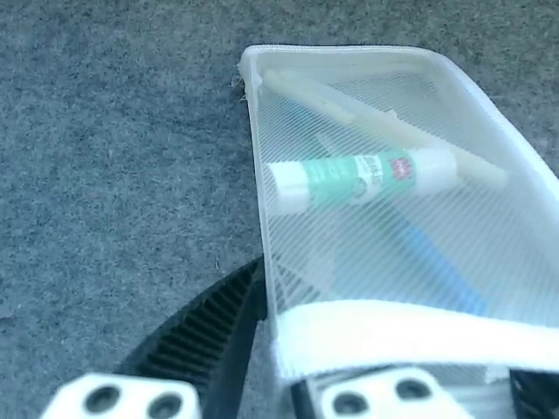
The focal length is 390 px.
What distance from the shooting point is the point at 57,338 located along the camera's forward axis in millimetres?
237

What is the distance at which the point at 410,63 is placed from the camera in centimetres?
25.1

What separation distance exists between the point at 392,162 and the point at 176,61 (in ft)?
0.510

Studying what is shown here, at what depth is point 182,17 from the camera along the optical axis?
10.43 inches

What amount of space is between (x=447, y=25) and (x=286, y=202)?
0.178 m

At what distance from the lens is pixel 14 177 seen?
25.1 centimetres

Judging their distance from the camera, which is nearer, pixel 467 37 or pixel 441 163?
pixel 441 163

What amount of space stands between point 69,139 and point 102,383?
0.723ft

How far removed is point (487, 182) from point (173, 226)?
18.1 centimetres

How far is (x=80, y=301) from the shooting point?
23.9cm

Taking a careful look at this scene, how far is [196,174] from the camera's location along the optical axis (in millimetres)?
249

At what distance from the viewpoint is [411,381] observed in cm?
7.2

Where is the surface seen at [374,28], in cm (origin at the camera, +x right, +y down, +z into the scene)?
(6.4, -11.8, 26.2)

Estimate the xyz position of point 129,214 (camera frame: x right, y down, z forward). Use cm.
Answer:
(-9.2, 0.5, 24.6)

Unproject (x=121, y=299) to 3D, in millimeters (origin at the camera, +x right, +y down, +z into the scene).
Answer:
(-94, 56, 239)

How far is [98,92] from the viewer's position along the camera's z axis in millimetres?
258

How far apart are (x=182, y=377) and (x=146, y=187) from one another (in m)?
0.185

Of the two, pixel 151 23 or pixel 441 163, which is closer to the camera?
pixel 441 163

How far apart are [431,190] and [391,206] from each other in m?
0.024

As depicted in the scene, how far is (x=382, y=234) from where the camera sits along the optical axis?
0.620 feet
